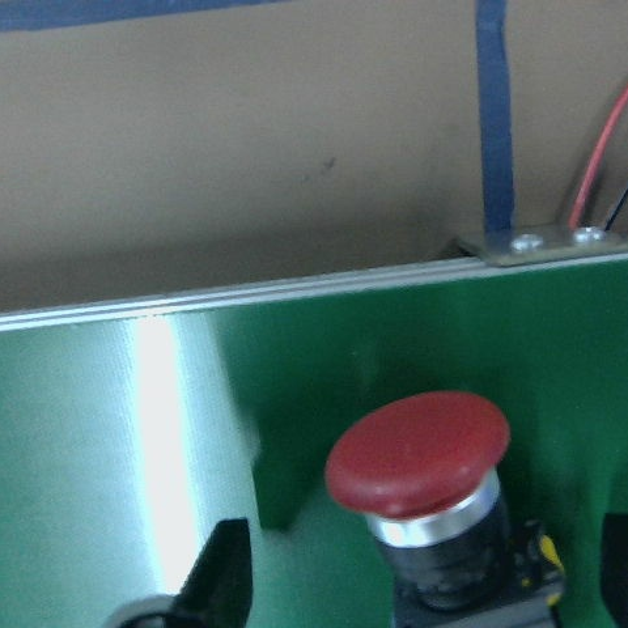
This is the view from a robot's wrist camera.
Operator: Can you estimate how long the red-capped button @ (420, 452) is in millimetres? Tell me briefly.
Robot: The longest side of the red-capped button @ (420, 452) is approximately 40 mm.
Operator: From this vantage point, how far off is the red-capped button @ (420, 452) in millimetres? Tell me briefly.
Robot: Measured from the camera, the red-capped button @ (420, 452) is 125 mm away.
